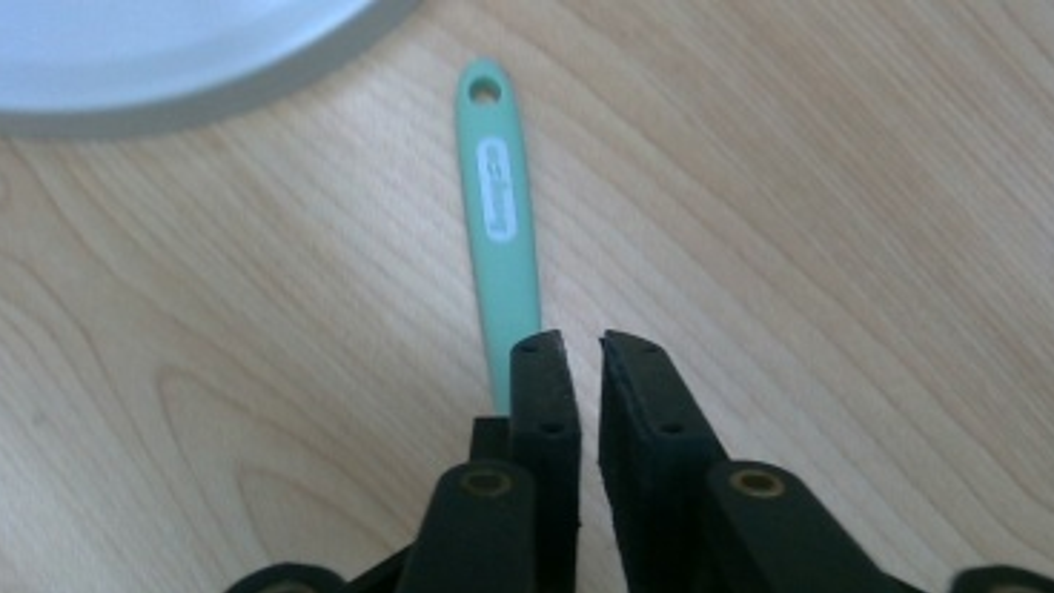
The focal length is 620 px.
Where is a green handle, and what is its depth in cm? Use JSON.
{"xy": [502, 262], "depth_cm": 13.9}
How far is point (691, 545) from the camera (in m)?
0.076
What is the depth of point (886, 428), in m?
0.145
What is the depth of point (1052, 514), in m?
0.145
